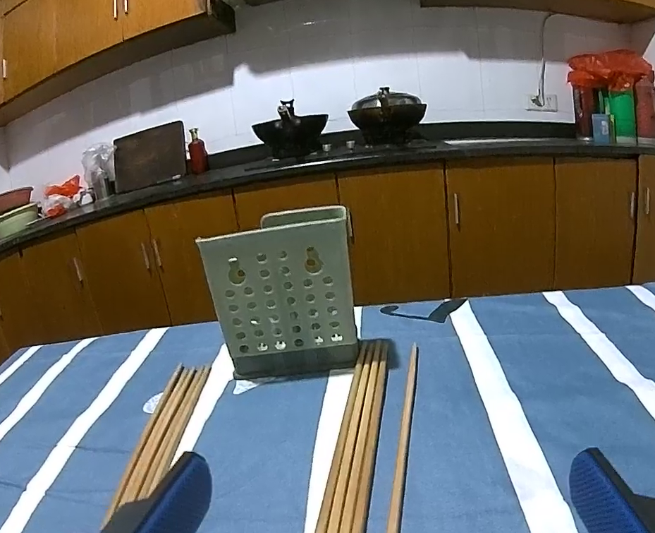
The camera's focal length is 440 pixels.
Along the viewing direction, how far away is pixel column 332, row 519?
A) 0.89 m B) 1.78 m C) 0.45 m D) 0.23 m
D
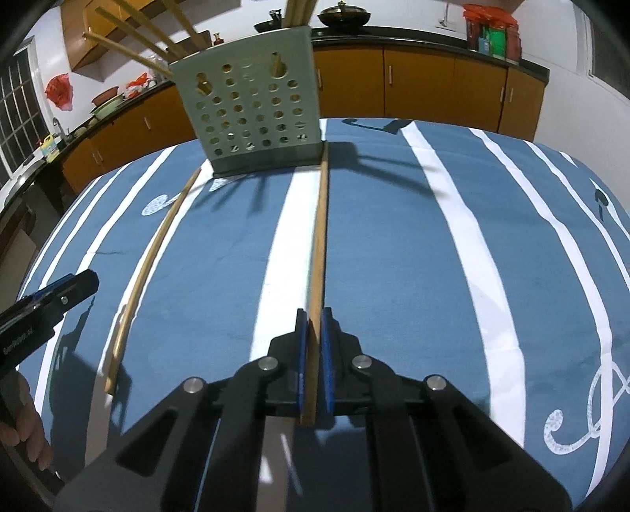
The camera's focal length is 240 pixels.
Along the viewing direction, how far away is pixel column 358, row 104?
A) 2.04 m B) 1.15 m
B
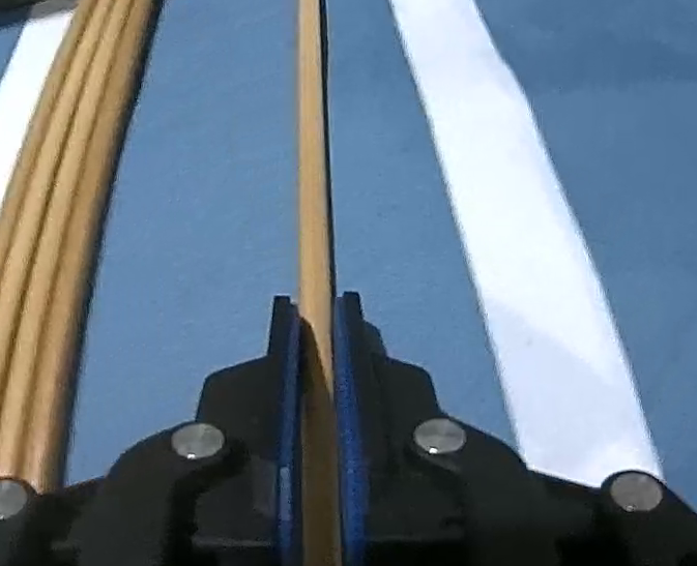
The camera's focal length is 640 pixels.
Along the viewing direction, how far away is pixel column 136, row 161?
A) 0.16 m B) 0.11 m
A
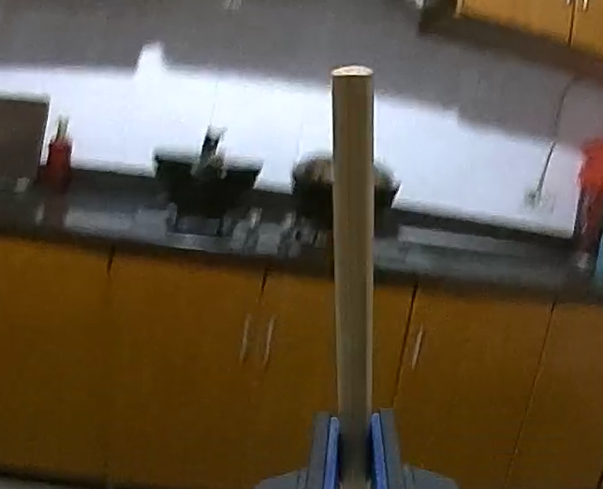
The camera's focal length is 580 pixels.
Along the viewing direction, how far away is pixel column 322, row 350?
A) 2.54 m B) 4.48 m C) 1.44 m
C
